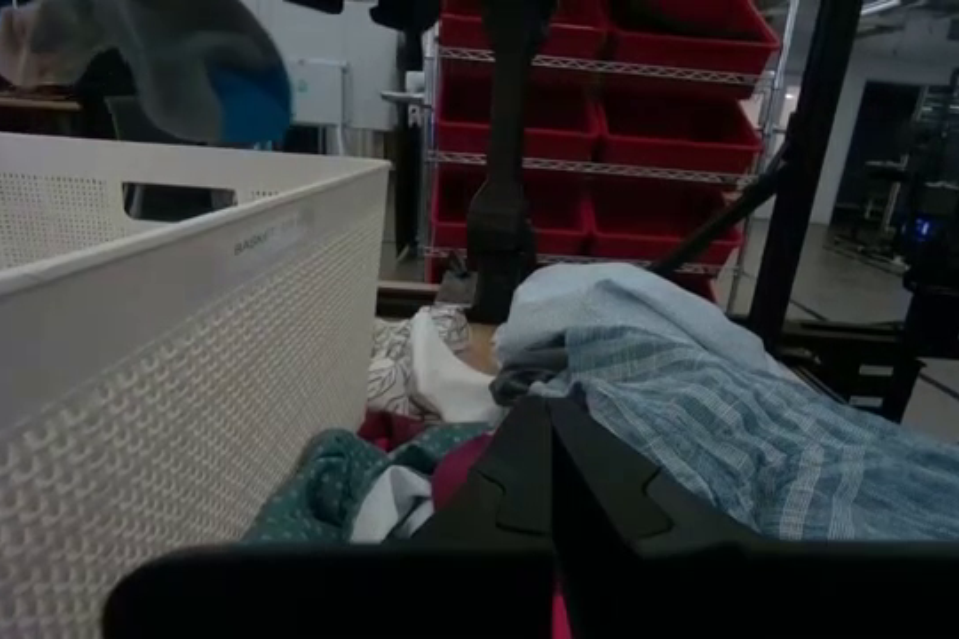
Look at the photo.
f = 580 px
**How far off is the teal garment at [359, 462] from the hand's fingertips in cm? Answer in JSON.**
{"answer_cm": 18.6}

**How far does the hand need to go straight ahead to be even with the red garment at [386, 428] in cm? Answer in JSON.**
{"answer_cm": 24.9}

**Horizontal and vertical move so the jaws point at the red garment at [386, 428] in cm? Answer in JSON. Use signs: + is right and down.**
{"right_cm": -8.9, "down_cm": 14.6}

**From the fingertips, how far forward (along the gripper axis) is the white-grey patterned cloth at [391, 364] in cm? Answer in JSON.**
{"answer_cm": 33.1}

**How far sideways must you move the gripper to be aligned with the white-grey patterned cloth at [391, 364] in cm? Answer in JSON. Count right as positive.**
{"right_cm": -10.0}

